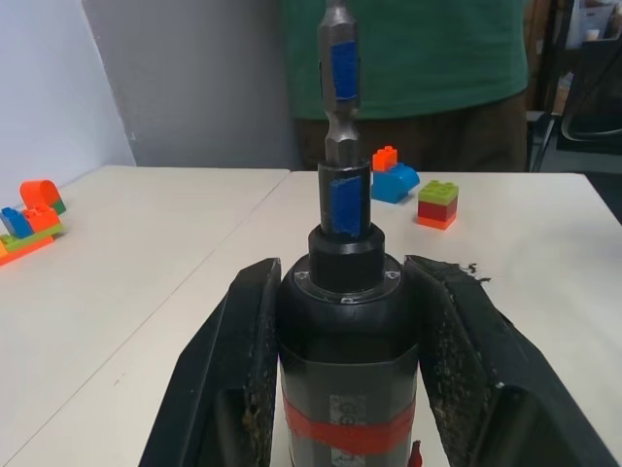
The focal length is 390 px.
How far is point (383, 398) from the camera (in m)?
0.082
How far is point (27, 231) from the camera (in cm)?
44.7
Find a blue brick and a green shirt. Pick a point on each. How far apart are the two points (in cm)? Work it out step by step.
Blue brick: pixel (392, 185), depth ≈ 44.5 cm
Green shirt: pixel (437, 55), depth ≈ 51.9 cm
Offset across the image ≈ 20.5 cm
Depth offset = 51.9 − 44.5 = 7.4 cm
Total distance = √(offset across the image² + depth offset²) = √(20.5² + 7.4²) = 21.8 cm
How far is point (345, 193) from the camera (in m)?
0.075
